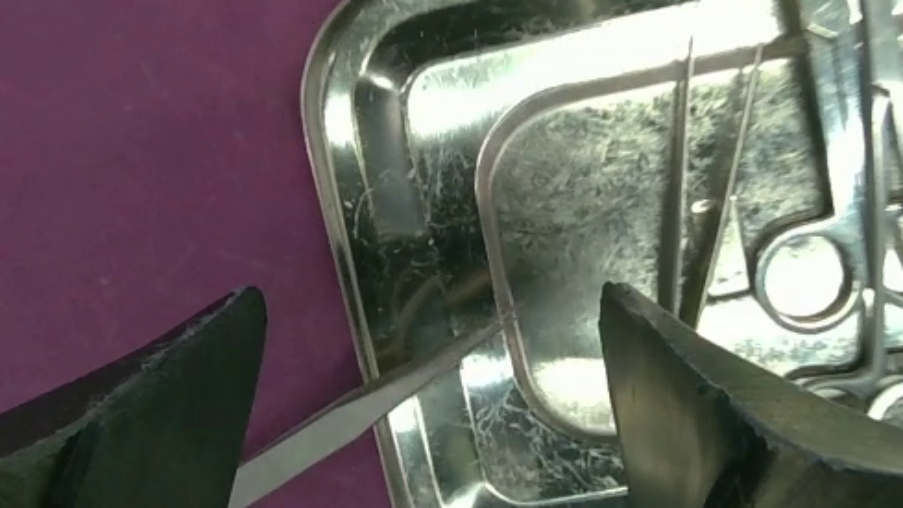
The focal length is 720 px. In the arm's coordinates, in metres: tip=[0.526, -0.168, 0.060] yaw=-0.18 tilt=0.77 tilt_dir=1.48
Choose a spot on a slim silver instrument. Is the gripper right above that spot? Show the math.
Slim silver instrument: at (366, 403)
Going straight down, the gripper lands at: (450, 262)
Error right in the image ≈ -0.021 m
Error up in the image ≈ -0.036 m
Image right, in the arm's axes = (cos(yaw), sin(yaw)) = (cos(-0.18), sin(-0.18)) = (0.984, -0.179)
Image up, in the arm's axes = (-sin(yaw), cos(yaw)) = (0.179, 0.984)
Move = error right × image right + error up × image up = -0.021 × (0.984, -0.179) + (-0.036) × (0.179, 0.984) = (-0.027, -0.032) m
Target = tip + move = (0.526, -0.168) + (-0.027, -0.032) = (0.499, -0.200) m
Length of the move = √((-0.027)² + (-0.032)²) = 0.042 m
Lined up (within 0.02 m)? 0.042 ≥ 0.02, so no
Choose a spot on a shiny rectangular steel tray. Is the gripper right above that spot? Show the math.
Shiny rectangular steel tray: at (355, 96)
Going straight down, the gripper lands at: (450, 262)
Error right in the image ≈ -0.024 m
Error up in the image ≈ 0.041 m
Image right, in the arm's axes = (cos(yaw), sin(yaw)) = (cos(-0.18), sin(-0.18)) = (0.984, -0.179)
Image up, in the arm's axes = (-sin(yaw), cos(yaw)) = (0.179, 0.984)
Move = error right × image right + error up × image up = -0.024 × (0.984, -0.179) + 0.041 × (0.179, 0.984) = (-0.016, 0.045) m
Target = tip + move = (0.526, -0.168) + (-0.016, 0.045) = (0.510, -0.123) m
Length of the move = √((-0.016)² + 0.045²) = 0.048 m
Lined up (within 0.02 m)? 0.048 ≥ 0.02, so no
